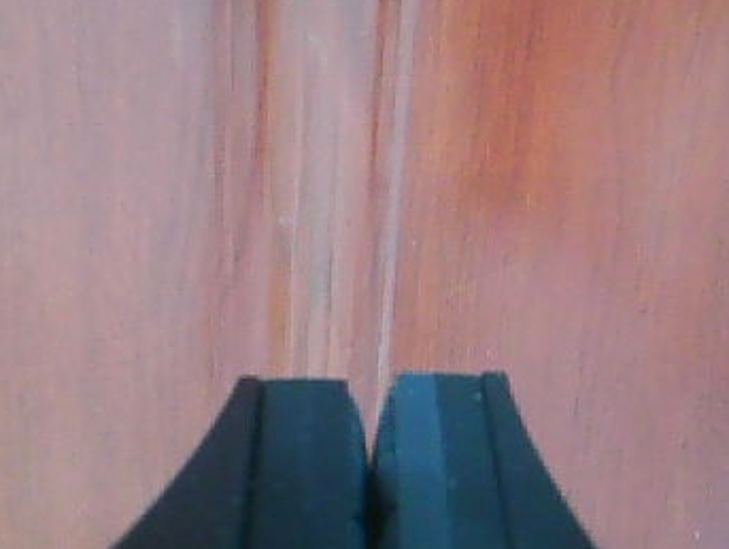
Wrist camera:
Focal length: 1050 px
Is the surface at <585, 264> less than 19 cm away from where the picture was taken? (yes/no) No.
distance the surface at <566, 305> and the surface at <704, 479>
Use a full sentence. Going straight from the surface at <566, 305> to the surface at <704, 479> covers 10.2 cm.
Estimate how far from the lens the surface at <602, 224> is. Use a full sentence. The depth of the surface at <602, 224> is 37.9 cm.
Let me know the depth of the surface at <566, 305>. Use a full sentence. From the lens, the surface at <566, 305> is about 39.2 cm away.
